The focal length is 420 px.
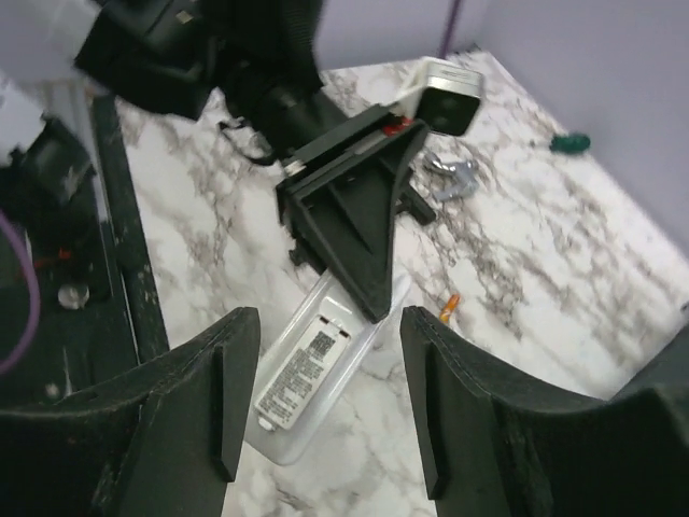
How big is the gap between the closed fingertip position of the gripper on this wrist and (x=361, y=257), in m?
0.095

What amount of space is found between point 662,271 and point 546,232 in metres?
0.174

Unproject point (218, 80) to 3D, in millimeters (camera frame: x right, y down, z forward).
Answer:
(-87, -121, 281)

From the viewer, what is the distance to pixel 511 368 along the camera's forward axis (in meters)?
0.089

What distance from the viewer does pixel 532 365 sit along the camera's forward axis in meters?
0.487

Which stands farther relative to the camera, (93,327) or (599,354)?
(599,354)

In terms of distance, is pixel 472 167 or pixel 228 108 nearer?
pixel 228 108

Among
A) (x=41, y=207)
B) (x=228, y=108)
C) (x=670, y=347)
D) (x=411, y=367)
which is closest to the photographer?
(x=411, y=367)

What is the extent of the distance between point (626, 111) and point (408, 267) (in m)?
0.446

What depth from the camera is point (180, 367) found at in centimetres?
8.9

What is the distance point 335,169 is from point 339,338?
95 millimetres

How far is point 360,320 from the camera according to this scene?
0.791 feet

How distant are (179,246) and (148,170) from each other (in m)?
0.133

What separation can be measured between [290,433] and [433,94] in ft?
0.718

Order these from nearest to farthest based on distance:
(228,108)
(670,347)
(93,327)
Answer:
1. (228,108)
2. (93,327)
3. (670,347)

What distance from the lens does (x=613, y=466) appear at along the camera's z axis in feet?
0.128

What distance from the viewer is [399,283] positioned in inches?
10.07

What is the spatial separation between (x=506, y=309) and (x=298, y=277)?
0.259 meters

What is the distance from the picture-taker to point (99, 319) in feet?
1.453

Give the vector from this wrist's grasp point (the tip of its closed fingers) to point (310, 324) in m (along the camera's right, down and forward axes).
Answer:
(-0.015, 0.016, 0.089)

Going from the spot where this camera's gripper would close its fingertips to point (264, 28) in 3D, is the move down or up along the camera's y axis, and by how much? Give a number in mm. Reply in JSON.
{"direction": "up", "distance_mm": 150}

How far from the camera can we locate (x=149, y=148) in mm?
581

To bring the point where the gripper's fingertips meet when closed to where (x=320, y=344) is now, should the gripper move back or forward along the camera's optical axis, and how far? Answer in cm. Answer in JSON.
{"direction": "forward", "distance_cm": 8.4}

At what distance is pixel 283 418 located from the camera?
0.218 meters

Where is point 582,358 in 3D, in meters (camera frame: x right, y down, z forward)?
(0.282, 0.117, 0.502)

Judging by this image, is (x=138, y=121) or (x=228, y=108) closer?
(x=228, y=108)

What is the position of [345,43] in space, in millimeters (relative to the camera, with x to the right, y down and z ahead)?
(-4, -391, 757)
